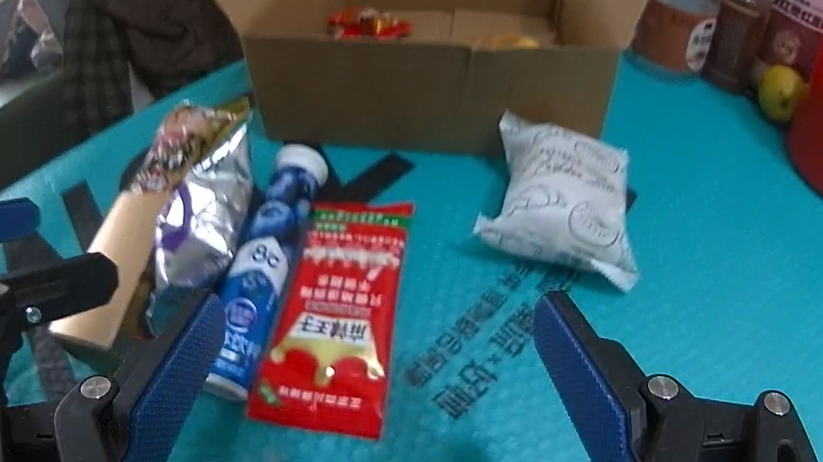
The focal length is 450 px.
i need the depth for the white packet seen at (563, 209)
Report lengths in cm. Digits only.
20.1
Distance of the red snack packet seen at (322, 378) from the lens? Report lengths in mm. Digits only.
179
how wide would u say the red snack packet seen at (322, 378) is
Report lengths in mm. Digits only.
53
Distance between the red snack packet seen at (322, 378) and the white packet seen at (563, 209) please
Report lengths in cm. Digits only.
13.6
